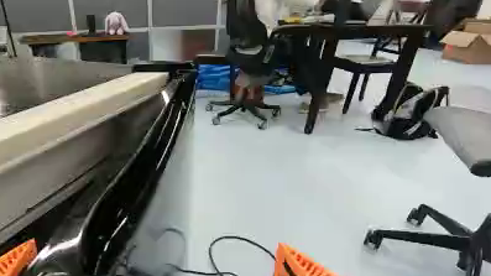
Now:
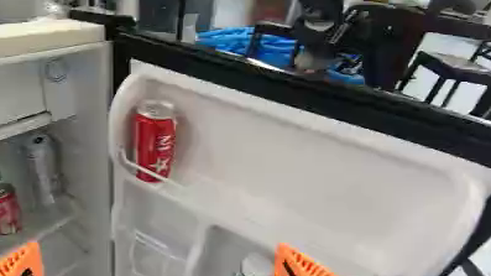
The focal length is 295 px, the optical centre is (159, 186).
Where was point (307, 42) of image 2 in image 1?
[242, 65]
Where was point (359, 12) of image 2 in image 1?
[281, 35]
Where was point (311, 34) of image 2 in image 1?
[244, 58]
